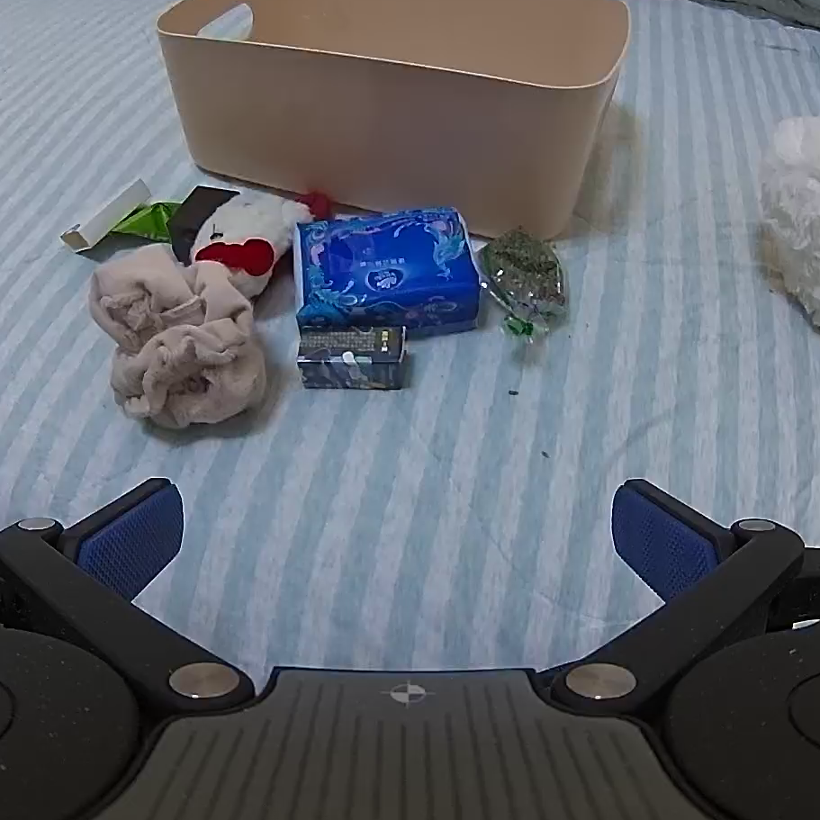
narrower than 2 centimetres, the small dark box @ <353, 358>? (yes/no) no
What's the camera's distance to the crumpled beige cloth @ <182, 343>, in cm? It's 28.9 centimetres away.
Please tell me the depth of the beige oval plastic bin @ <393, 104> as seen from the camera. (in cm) 35.7 centimetres or so.
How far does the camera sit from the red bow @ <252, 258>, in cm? About 34.7 centimetres.
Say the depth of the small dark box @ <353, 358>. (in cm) It's about 32.6 centimetres away.
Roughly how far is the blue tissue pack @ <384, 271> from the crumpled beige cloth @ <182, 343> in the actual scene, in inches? It comes to 4.4 inches.
